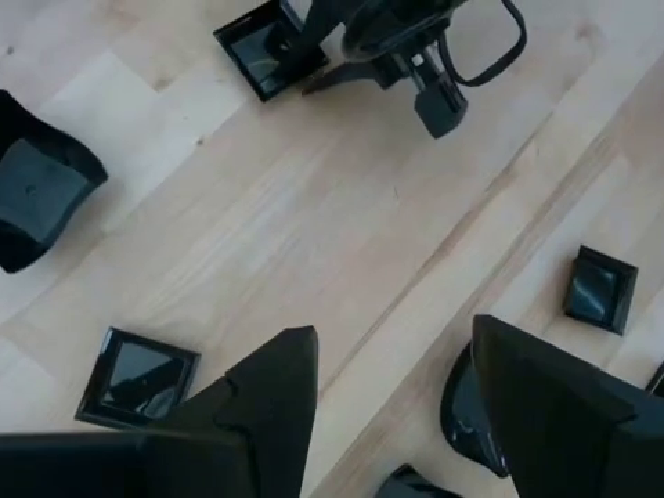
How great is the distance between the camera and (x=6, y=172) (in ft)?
0.99

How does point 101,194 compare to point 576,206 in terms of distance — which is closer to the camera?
point 101,194

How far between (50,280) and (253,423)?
30.5 centimetres

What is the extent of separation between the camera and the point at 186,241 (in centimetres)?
32.6

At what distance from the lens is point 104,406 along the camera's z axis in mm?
293

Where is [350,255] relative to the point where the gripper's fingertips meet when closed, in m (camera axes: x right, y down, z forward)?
(0.000, -0.015, 0.240)

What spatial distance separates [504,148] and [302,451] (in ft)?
1.17

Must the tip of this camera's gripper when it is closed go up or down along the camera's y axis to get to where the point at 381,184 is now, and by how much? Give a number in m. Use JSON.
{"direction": "up", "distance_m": 0.072}

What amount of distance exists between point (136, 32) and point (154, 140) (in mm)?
81

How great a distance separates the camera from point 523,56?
393 millimetres

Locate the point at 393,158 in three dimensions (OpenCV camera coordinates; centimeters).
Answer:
(5.0, -7.3, 36.2)

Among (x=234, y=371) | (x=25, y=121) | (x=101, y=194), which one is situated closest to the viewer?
(x=234, y=371)

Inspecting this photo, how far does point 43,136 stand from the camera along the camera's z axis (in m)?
0.29

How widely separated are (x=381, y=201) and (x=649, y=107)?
0.29m

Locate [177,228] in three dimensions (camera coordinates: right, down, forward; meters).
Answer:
(-0.110, -0.014, 0.326)

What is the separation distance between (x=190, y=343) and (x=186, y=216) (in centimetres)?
9.1

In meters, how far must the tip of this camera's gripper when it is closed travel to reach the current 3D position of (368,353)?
0.24

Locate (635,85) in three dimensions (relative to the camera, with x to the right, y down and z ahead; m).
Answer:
(0.290, -0.157, 0.415)

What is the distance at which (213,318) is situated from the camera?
32.5 cm

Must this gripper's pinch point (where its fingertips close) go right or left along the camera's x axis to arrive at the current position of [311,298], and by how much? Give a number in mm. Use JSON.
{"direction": "left", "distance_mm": 29}

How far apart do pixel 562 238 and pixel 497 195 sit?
72mm

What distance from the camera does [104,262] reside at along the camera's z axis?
315 mm

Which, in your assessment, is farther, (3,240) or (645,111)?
(645,111)

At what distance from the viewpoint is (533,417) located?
0.07 m

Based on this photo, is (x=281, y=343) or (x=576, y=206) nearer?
(x=281, y=343)

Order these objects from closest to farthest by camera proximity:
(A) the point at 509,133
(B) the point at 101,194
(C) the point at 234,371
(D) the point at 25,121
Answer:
(C) the point at 234,371
(D) the point at 25,121
(B) the point at 101,194
(A) the point at 509,133

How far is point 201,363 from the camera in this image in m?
0.32
